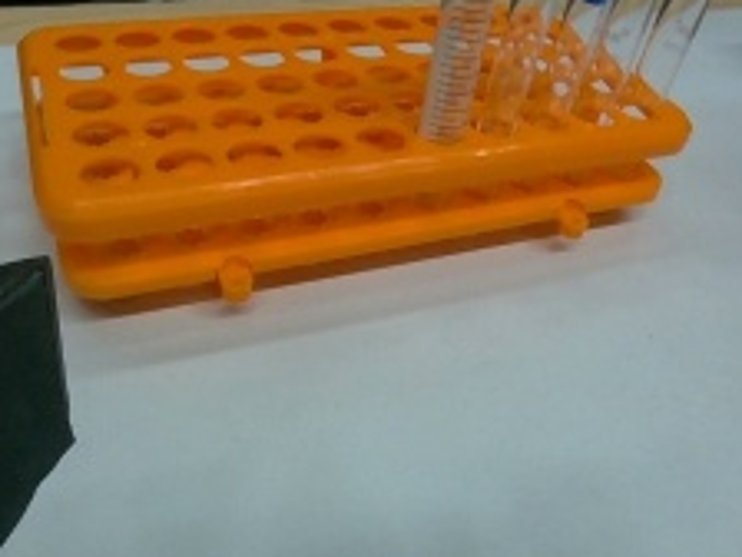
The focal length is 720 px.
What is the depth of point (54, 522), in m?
0.18
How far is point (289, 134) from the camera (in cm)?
24.5
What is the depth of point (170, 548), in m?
0.18
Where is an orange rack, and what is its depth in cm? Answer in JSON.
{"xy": [233, 164], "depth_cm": 23.0}
